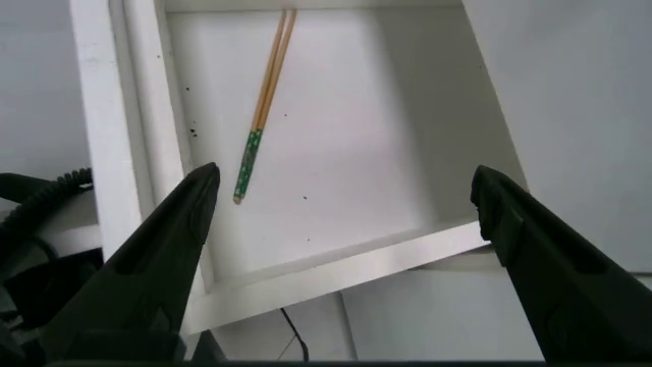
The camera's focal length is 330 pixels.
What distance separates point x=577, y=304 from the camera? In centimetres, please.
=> 7.1 centimetres
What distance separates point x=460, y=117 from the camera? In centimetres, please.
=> 41.2 centimetres
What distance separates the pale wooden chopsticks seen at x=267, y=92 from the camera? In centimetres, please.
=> 36.0 centimetres
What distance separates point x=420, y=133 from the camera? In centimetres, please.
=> 39.6 centimetres
